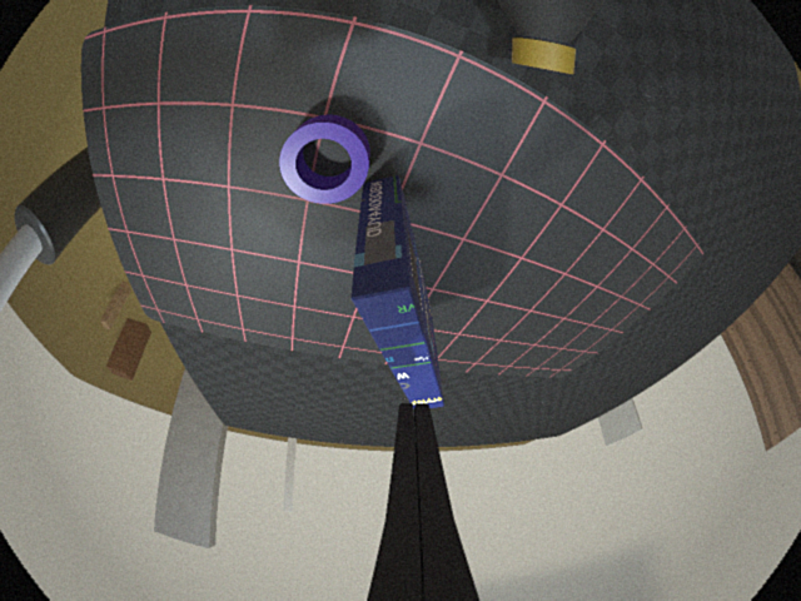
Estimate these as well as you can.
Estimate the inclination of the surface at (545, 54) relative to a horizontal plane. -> 25 deg
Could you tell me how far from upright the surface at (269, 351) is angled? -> 89 deg
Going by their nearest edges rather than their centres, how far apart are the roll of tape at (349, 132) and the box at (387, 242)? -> 0.004 m
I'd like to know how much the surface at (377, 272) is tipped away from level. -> 90 deg
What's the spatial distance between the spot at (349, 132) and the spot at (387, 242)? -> 0.064 m
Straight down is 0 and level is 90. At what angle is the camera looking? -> 50 deg
